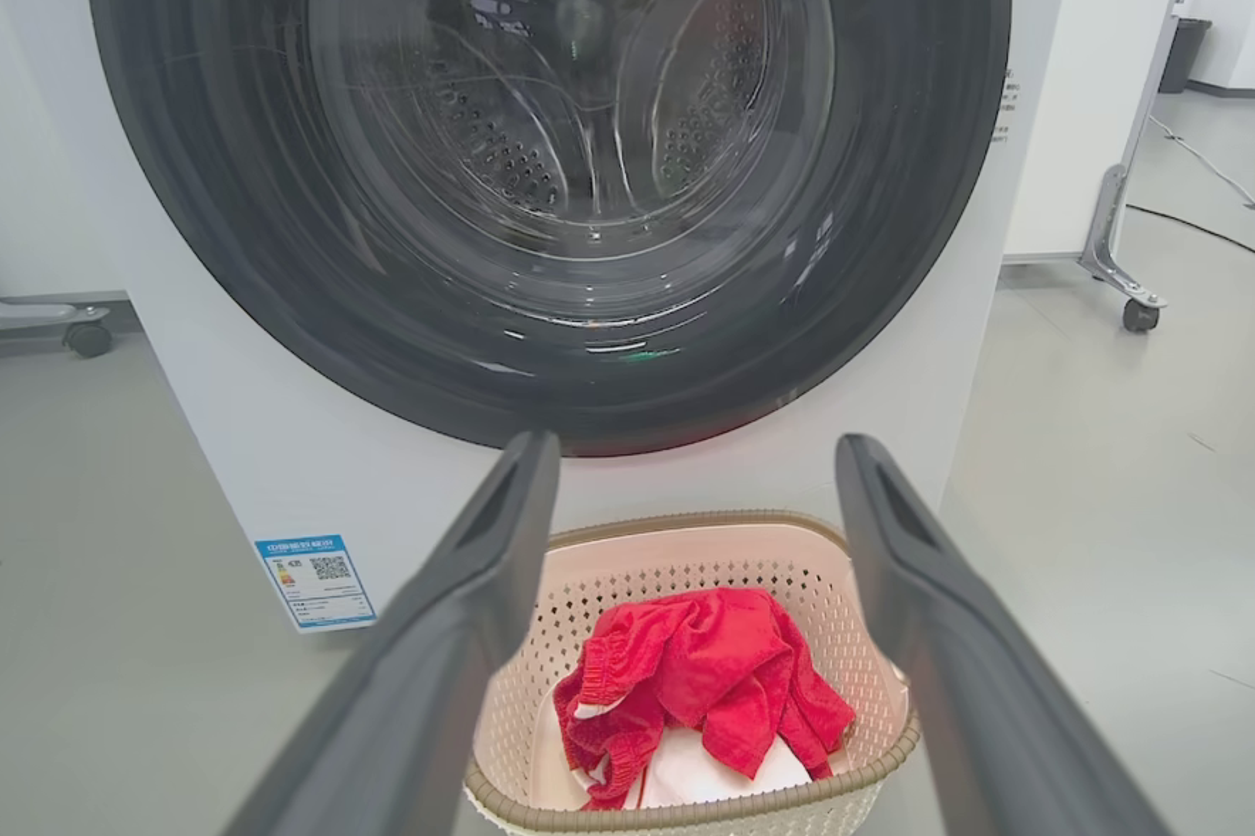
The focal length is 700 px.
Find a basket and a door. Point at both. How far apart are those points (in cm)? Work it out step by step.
Basket: at (680, 821), depth ≈ 36.2 cm
Door: at (552, 127), depth ≈ 44.3 cm
Gap in the image plane ≈ 40.5 cm
Depth gap = 44.3 − 36.2 = 8.1 cm
Straight-line distance = √(gap in the image plane² + depth gap²) = √(40.5² + 8.1²) = 41.3 cm
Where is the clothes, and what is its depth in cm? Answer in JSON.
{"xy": [694, 693], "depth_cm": 46.0}
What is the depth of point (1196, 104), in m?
2.785
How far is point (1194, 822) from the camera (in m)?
0.491
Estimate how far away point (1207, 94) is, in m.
2.951
